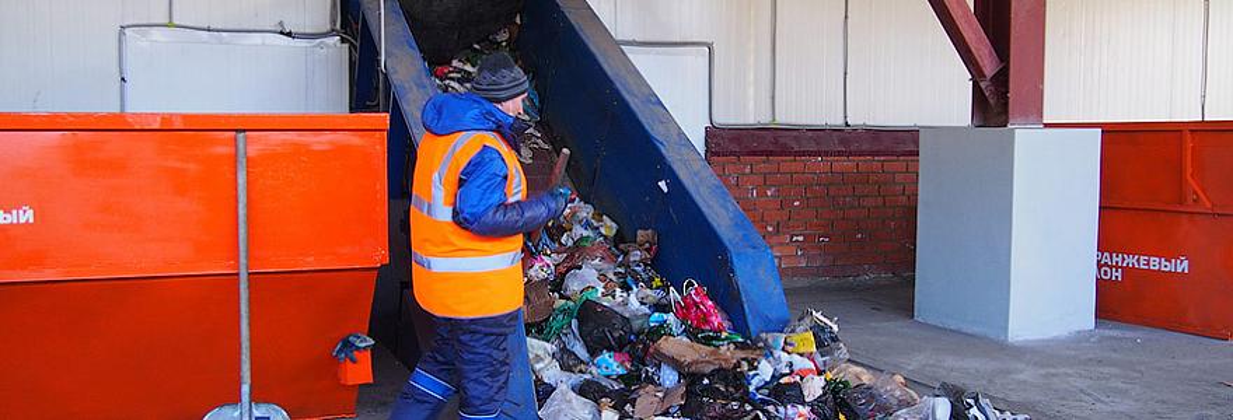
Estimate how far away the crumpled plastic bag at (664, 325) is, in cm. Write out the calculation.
Edge pixels: (648, 319), (685, 326)
Actual size ~ 17.8 cm
Apparent size = sqrt((685 - 648)**2 + (326 - 319)**2) = 38 px
Focal length ~ 1160 px
Depth = focal length * actual size / apparent size = 1160 * 17.8 / 38 = 543.4 cm
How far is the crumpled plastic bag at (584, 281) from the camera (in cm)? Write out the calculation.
Edge pixels: (562, 285), (599, 275)
Actual size ~ 20.0 cm
Apparent size = sqrt((599 - 562)**2 + (285 - 275)**2) = 38 px
Depth = focal length * actual size / apparent size = 1160 * 20.0 / 38 = 610.5 cm
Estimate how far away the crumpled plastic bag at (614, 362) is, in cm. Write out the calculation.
Edge pixels: (593, 363), (631, 363)
Actual size ~ 17.6 cm
Apparent size = 631 - 593 = 38 px
Depth = focal length * actual size / apparent size = 1160 * 17.6 / 38 = 537.3 cm
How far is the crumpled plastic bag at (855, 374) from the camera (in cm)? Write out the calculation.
Edge pixels: (834, 368), (872, 381)
Actual size ~ 18.2 cm
Apparent size = sqrt((872 - 834)**2 + (381 - 368)**2) = 40 px
Depth = focal length * actual size / apparent size = 1160 * 18.2 / 40 = 527.8 cm
